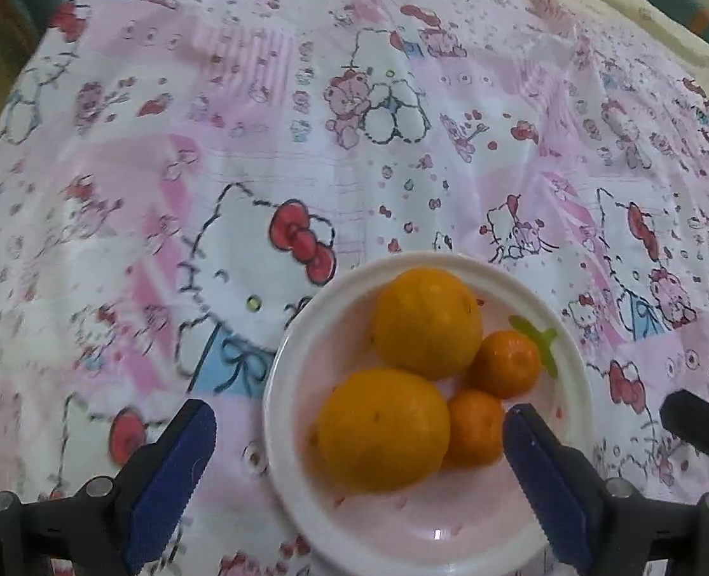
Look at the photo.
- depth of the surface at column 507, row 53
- approximately 13.8 inches
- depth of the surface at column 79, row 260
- approximately 7.4 inches
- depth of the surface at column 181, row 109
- approximately 9.7 inches
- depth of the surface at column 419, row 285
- approximately 7.7 inches
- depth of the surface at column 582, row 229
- approximately 11.0 inches
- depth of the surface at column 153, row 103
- approximately 9.7 inches
